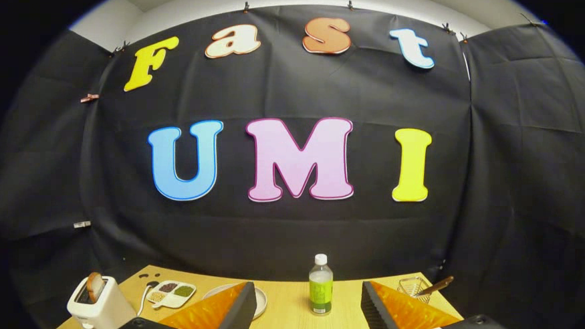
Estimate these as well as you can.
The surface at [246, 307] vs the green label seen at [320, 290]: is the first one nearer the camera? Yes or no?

yes

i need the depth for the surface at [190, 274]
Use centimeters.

71.6 cm

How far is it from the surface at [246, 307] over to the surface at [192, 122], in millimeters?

827 mm

